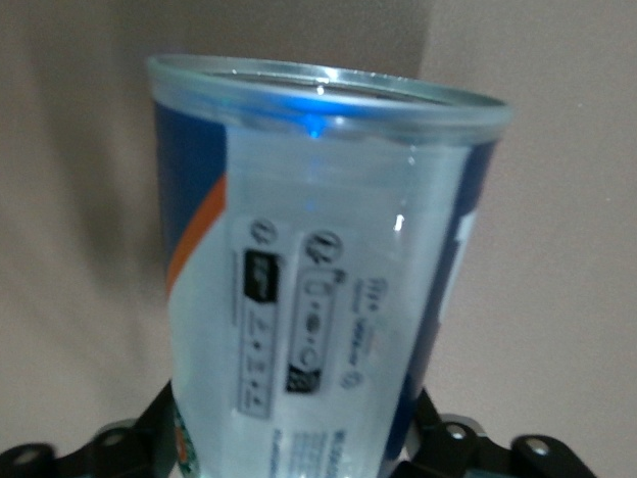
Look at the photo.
### Give the depth of the spot at [251, 450] relative to the camera.
a. 3.9 inches
b. 1.8 inches
c. 1.2 inches
d. 2.7 inches
a

### Can you tell if the spot at [505, 437] is closer to the camera than the spot at [258, 34]?
a. Yes
b. No
b

### camera to the spot at [389, 153] distance pls
a. 6.5 inches
b. 3.1 inches
b

### Could you estimate how far the spot at [525, 163] is from the camera?
a. 3.8 inches
b. 6.0 inches
b

### What's the z-distance of the spot at [41, 27] from the camera?
a. 5.3 inches
b. 3.4 inches
c. 2.2 inches
a

### Between the spot at [258, 34] and the spot at [251, 450], what's the distance?
a. 13.5 inches
b. 8.3 inches
c. 5.1 inches
d. 3.2 inches
c

### How far from the spot at [525, 163] is the spot at [41, 27]?
a. 7.1 inches
b. 4.8 inches
c. 10.6 inches
a

### How far off is the spot at [389, 153] from the spot at [252, 109]?
a. 1.1 inches
b. 0.6 inches
a

